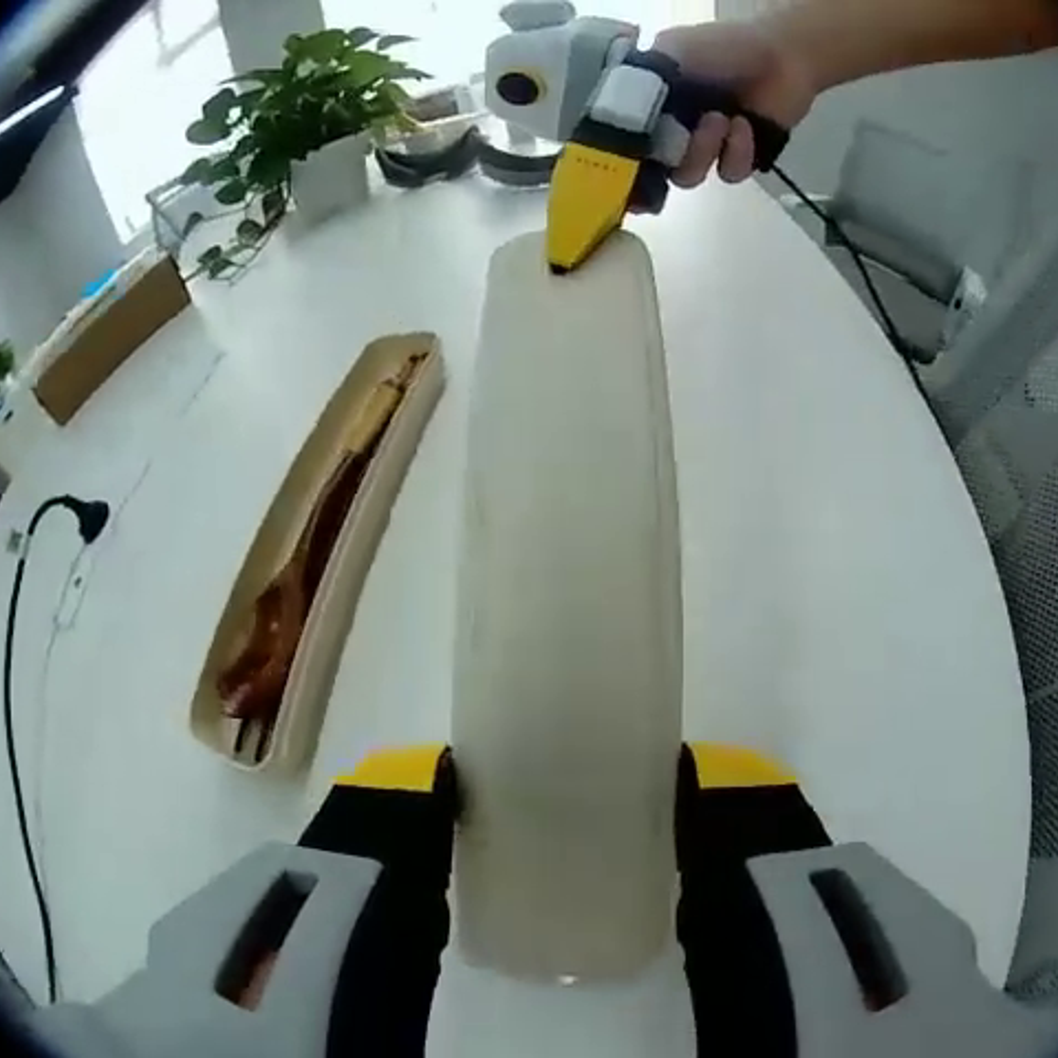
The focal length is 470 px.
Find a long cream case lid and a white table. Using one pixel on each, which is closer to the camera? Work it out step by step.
Long cream case lid: pixel (565, 618), depth: about 10.0 cm
White table: pixel (823, 486), depth: about 20.1 cm
Comparison: 10.0 < 20.1
Answer: long cream case lid
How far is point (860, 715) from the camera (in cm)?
14.4
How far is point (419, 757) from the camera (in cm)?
9.6
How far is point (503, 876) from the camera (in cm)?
8.6
